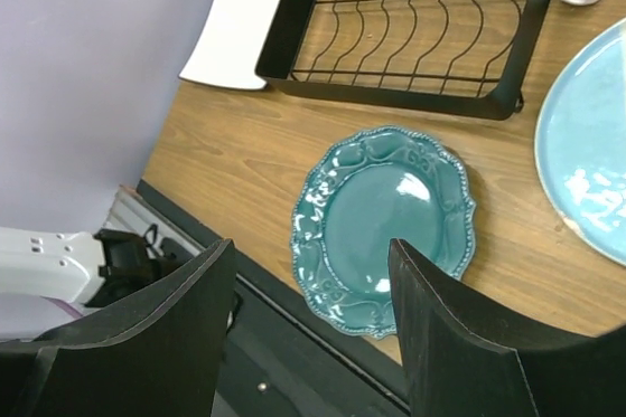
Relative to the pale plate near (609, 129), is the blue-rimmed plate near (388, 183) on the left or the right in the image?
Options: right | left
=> left
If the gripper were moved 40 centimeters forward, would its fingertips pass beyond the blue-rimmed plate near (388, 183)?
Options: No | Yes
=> Yes
